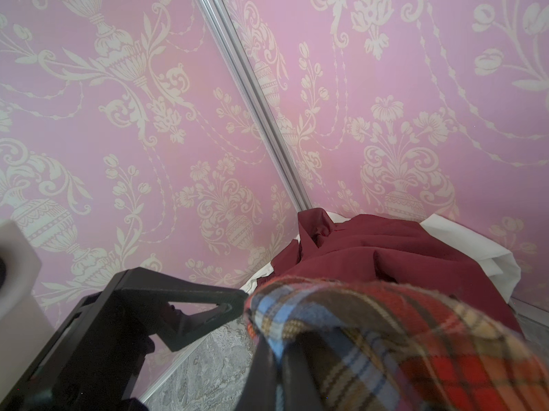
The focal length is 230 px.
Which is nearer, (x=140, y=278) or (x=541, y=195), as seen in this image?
(x=140, y=278)

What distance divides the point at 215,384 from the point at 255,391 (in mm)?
522

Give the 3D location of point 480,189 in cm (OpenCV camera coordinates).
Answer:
(28.1, -2.1, 31.2)

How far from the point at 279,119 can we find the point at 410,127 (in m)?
0.32

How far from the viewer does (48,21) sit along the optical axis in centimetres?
36.7

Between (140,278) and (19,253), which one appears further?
(140,278)

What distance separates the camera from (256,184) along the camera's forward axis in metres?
0.65

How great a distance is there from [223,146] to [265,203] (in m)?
0.20

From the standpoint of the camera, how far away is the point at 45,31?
0.37 metres

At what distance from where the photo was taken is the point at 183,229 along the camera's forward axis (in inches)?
22.05

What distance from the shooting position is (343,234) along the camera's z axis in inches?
16.87

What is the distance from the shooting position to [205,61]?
50.5cm

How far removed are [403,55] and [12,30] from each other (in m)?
0.57

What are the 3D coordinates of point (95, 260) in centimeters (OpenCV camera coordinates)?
(-36.5, 10.6, 47.7)

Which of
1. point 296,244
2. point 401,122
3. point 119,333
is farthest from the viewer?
point 296,244

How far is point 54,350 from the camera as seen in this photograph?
119mm

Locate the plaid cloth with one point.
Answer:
[409,338]

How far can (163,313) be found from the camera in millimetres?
157
